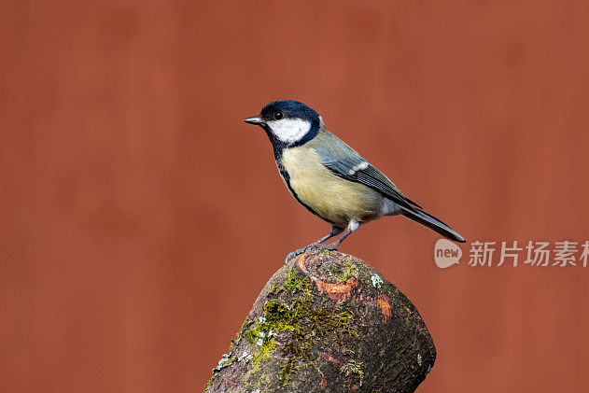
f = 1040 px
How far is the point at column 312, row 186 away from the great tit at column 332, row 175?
approx 1.3 centimeters

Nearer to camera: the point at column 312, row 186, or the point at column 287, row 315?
The point at column 287, row 315, by the look of it.

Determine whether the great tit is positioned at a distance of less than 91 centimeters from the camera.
yes

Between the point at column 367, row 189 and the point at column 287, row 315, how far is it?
Around 12.9 centimeters, point to point.

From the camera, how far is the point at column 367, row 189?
Looks like 57.0 centimeters.

